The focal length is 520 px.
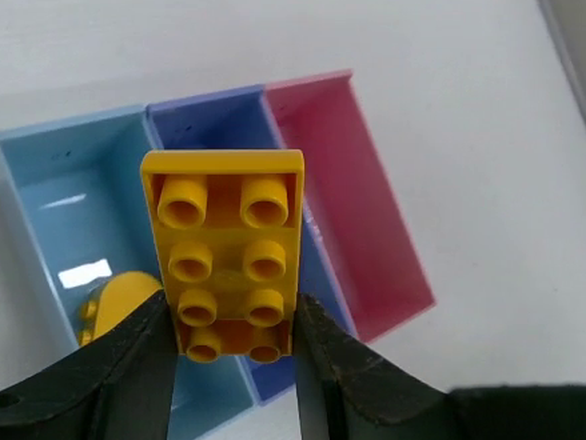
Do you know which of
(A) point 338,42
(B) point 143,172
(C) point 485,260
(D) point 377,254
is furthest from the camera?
(C) point 485,260

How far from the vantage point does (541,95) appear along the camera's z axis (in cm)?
62.3

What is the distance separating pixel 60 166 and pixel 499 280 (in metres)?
0.406

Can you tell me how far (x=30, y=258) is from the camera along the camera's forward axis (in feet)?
0.802

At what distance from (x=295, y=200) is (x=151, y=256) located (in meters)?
0.218

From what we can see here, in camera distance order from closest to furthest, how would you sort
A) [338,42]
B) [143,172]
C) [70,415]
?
[70,415]
[143,172]
[338,42]

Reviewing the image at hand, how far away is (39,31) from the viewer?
31.7 cm

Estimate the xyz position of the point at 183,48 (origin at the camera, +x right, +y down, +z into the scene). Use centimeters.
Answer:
(-7.8, -12.2, 37.2)

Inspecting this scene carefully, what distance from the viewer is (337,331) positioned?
0.111 m

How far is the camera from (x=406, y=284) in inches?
14.30

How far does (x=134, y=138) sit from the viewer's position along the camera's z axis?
275 mm

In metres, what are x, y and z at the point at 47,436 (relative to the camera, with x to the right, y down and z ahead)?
(-0.027, 0.024, 0.054)

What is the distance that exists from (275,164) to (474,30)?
0.548 metres

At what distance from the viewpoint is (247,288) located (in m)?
0.122

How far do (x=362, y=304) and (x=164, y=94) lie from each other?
0.691 ft

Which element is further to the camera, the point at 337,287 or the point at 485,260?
the point at 485,260

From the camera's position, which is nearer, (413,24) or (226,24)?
(226,24)

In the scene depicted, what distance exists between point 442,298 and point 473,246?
6.9cm

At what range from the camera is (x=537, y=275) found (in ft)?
1.785

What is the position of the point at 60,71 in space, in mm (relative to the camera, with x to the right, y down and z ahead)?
(-145, -93, 319)

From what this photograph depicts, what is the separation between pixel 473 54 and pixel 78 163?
436mm

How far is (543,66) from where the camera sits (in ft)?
2.105
